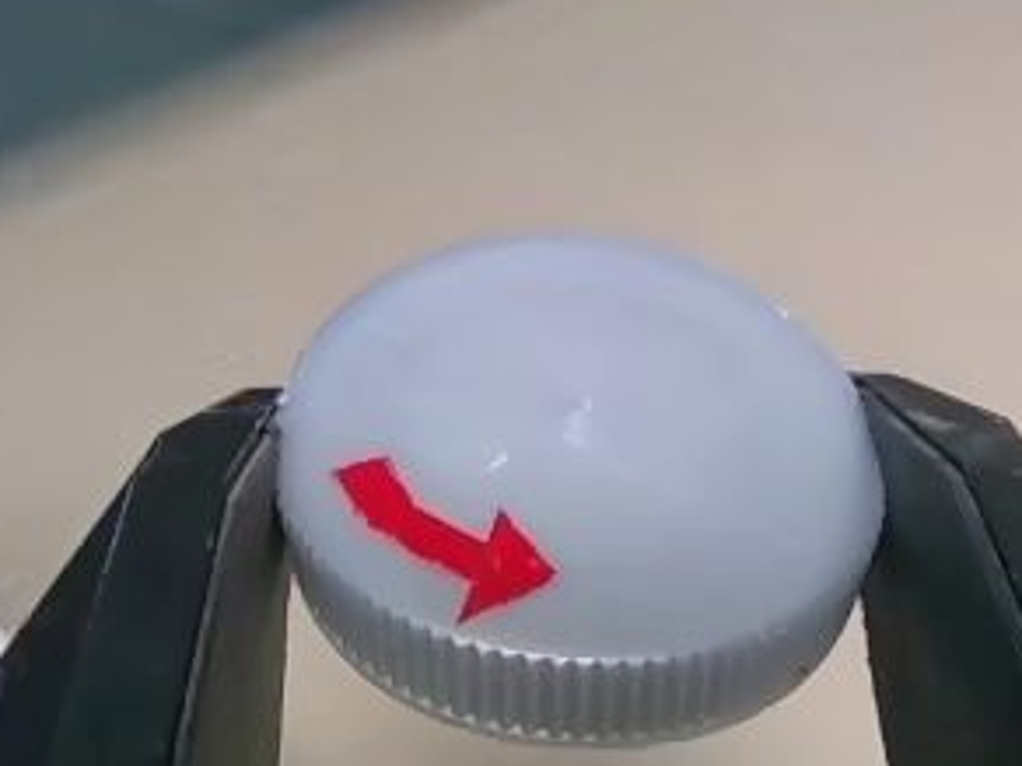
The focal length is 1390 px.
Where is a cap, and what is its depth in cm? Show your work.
Position in the image: (579, 484)
Edge pixels: (278, 493), (883, 493)
Size in pixels = 883 - 278 = 605 px
Actual size ≈ 5.2 cm
Distance = focal length × actual size / size in pixels = 1390 × 5.2 / 605 = 11.9 cm
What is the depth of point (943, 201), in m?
0.601
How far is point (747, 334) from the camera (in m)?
0.131
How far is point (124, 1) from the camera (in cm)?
144.9
